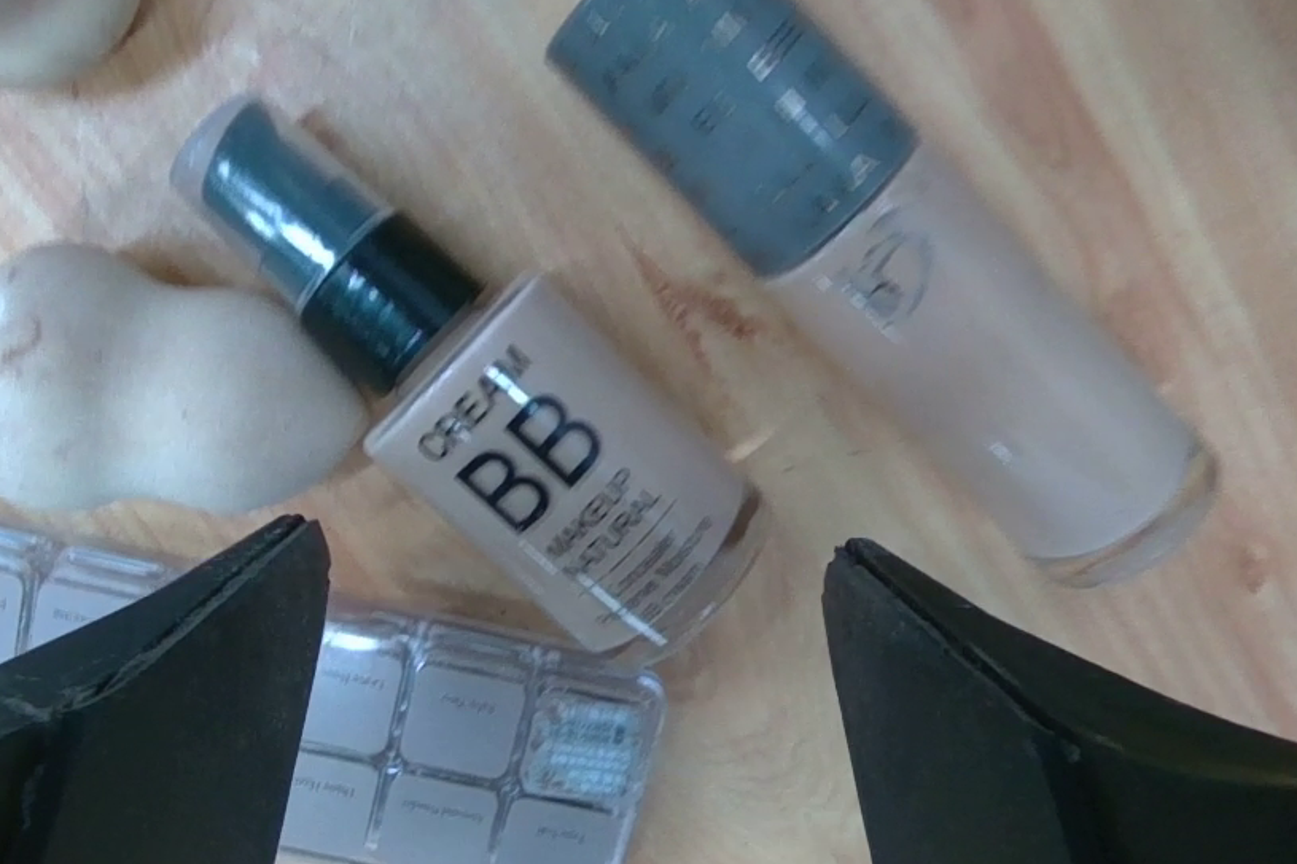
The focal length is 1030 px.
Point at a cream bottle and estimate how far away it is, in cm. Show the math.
Pixel: (532, 438)
Endpoints: (195, 132), (721, 602)
Apparent size = √((721 - 195)² + (602 - 132)²) = 705 px
True size ≈ 9.8 cm
Depth = focal length × true size / apparent size = 1030 × 9.8 / 705 = 14.3 cm
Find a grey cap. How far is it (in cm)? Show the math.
Pixel: (688, 48)
Endpoints: (655, 164), (805, 17)
Apparent size = √((805 - 655)² + (164 - 17)²) = 210 px
True size ≈ 2.7 cm
Depth = focal length × true size / apparent size = 1030 × 2.7 / 210 = 13.2 cm
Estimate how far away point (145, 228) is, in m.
0.164
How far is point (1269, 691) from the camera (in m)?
0.189
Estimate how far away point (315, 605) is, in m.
0.147
